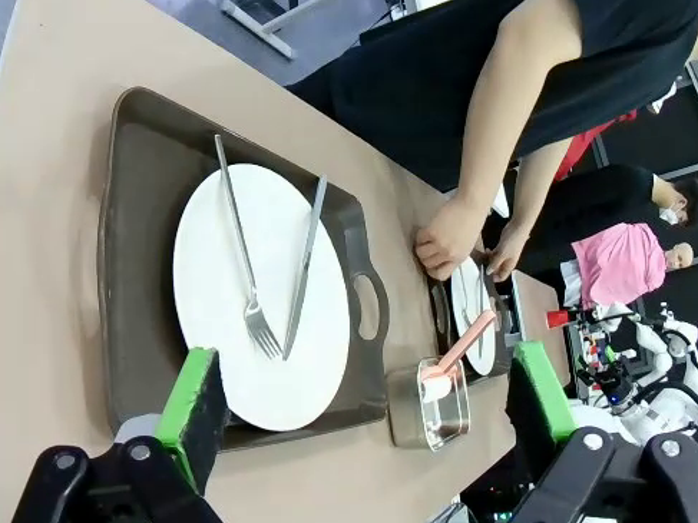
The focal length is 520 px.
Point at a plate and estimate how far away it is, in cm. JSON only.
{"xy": [211, 294], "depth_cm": 42.2}
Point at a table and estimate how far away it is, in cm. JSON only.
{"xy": [33, 222], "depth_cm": 30.8}
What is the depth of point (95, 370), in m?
0.322
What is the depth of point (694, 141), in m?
3.766
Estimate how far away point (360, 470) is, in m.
0.566
